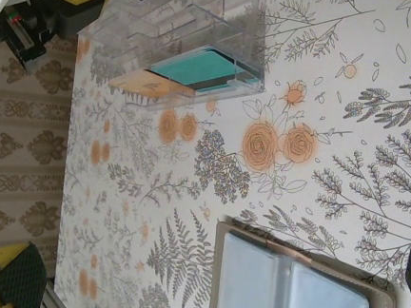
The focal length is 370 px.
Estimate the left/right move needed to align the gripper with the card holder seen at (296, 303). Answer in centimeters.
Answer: 5.1 cm to the right
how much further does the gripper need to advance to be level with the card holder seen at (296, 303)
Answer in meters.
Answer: 0.107 m
